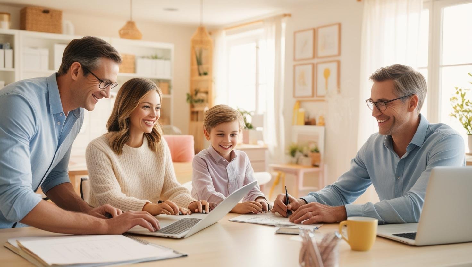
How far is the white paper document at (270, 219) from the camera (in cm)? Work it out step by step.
Edges: (233, 218), (302, 225)
Physical span: about 26.2 cm
Apparent span = sqrt((302 - 233)^2 + (225 - 218)^2) = 69 px
Focal length: about 460 px
Distance = focal length * physical span / apparent span = 460 * 26.2 / 69 = 174.7 cm
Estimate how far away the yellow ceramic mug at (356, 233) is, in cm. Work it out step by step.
Edges: (338, 231), (377, 231)
Physical span: about 10.6 cm
Apparent span = 377 - 338 = 39 px
Distance = focal length * physical span / apparent span = 460 * 10.6 / 39 = 125.0 cm
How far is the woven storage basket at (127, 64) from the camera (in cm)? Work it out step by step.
Edges: (127, 53), (127, 73)
Physical span: about 30.1 cm
Apparent span = 73 - 53 = 20 px
Distance = focal length * physical span / apparent span = 460 * 30.1 / 20 = 692.3 cm
